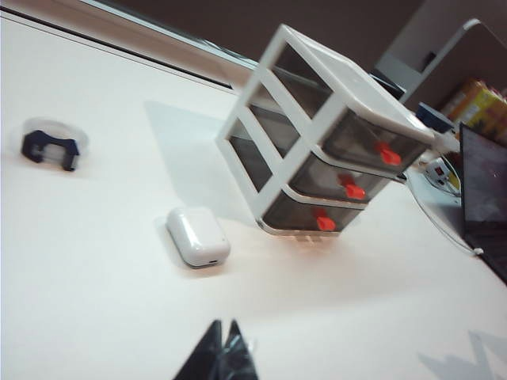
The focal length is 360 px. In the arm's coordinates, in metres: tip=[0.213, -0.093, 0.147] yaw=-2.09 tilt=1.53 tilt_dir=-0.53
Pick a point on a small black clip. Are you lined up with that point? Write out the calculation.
Small black clip: pixel (36, 140)
Going straight down, the gripper lands: below the picture
Error right in the picture ≈ -0.131 m
Error up in the picture ≈ 0.190 m
Picture right, in the arm's axes = (cos(yaw), sin(yaw)) = (cos(-2.09), sin(-2.09)) = (-0.496, -0.868)
Picture up, in the arm's axes = (-sin(yaw), cos(yaw)) = (0.868, -0.496)
Move = error right × picture right + error up × picture up = -0.131 × (-0.496, -0.868) + 0.190 × (0.868, -0.496) = (0.230, 0.019) m
Target = tip + move = (0.213, -0.093) + (0.230, 0.019) = (0.443, -0.074) m
Distance to move = √(0.230² + 0.019²) = 0.231 m
Lined up (within 0.02 m)? 0.231 ≥ 0.02, so no
